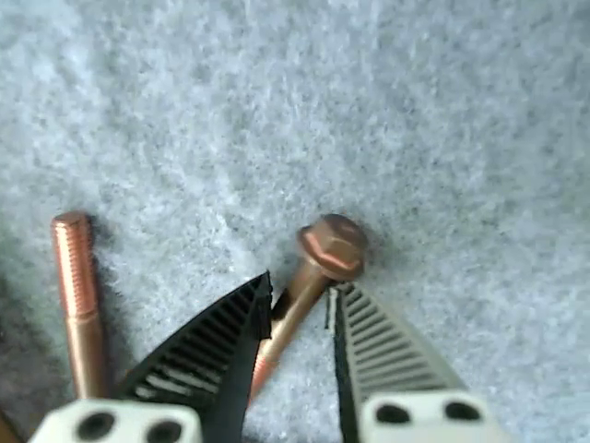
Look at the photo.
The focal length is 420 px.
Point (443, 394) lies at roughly 0.077 m from the camera.
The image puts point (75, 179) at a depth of 0.109 m.
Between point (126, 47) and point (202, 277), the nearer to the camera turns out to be point (126, 47).
